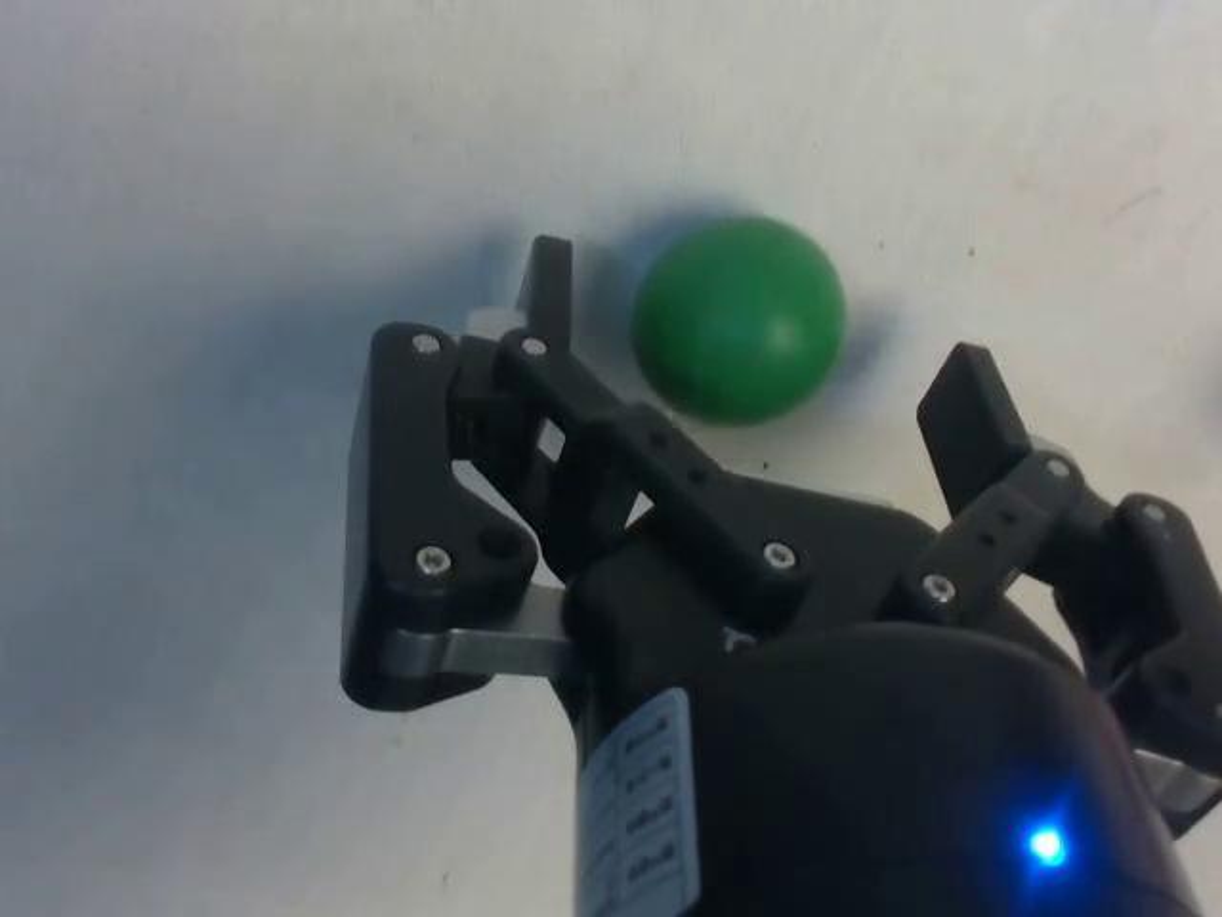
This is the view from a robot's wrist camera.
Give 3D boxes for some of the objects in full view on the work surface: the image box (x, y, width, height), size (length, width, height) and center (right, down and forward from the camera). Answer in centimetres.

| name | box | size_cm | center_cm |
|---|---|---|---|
| green ball | [632, 218, 214, 206] | [4.2, 3.3, 4.2] | [2.5, -3.3, 24.2] |

